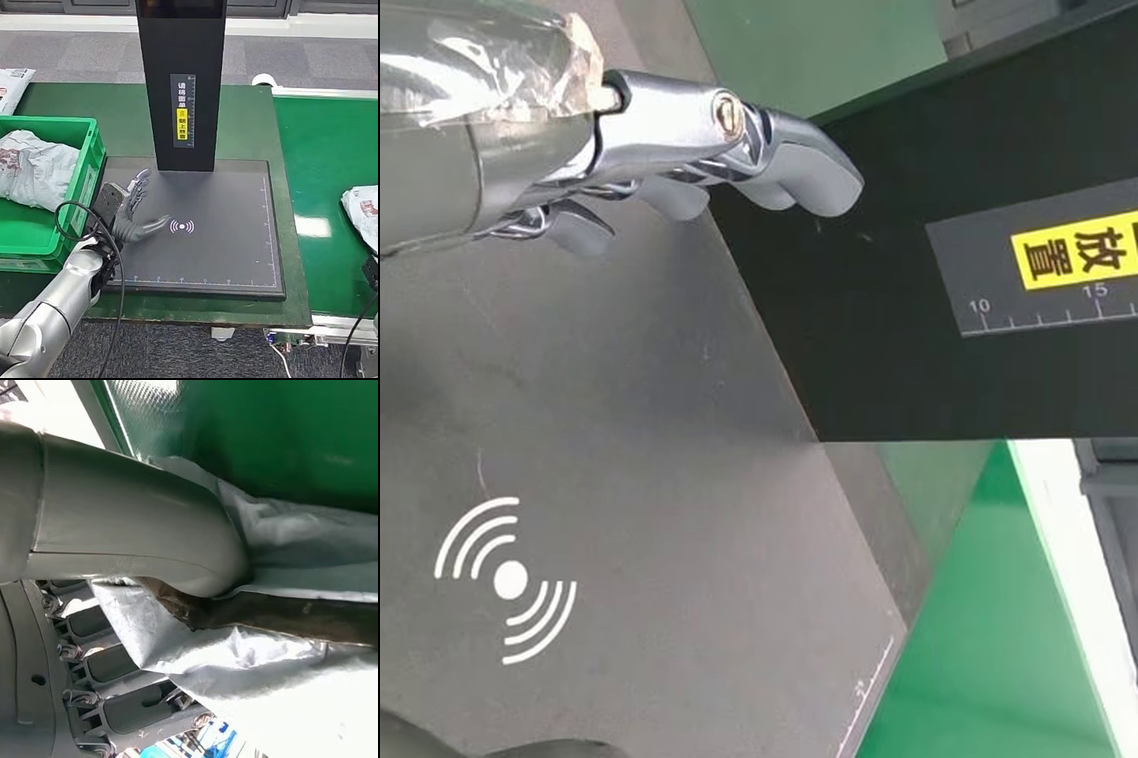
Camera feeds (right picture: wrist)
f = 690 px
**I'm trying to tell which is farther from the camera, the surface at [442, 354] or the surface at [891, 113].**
The more distant is the surface at [891, 113].

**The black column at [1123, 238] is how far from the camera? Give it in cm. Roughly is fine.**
I'd estimate 23 centimetres.

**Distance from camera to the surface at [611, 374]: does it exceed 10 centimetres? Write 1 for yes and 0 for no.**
1

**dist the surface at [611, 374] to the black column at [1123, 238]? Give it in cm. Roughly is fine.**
Roughly 18 centimetres.

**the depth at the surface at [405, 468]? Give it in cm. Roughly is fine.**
19 centimetres or so.

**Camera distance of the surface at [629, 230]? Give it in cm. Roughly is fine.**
Roughly 27 centimetres from the viewpoint.

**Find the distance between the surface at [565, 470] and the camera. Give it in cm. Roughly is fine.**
24 centimetres or so.

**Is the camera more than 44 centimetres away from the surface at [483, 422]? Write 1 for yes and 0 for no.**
0

